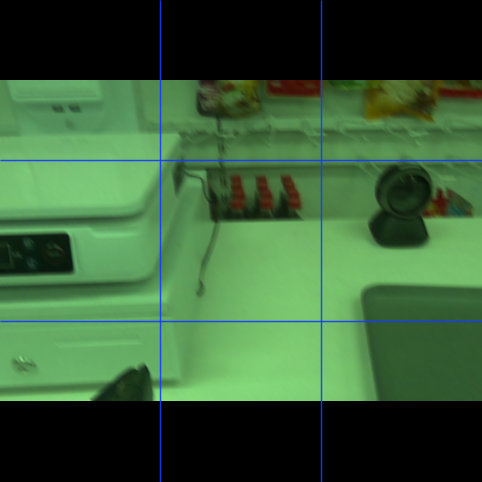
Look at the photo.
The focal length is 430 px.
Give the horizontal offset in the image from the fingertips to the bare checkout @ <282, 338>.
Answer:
Left: 0.2 inches.
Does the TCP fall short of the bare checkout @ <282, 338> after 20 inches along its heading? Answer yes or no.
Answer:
No.
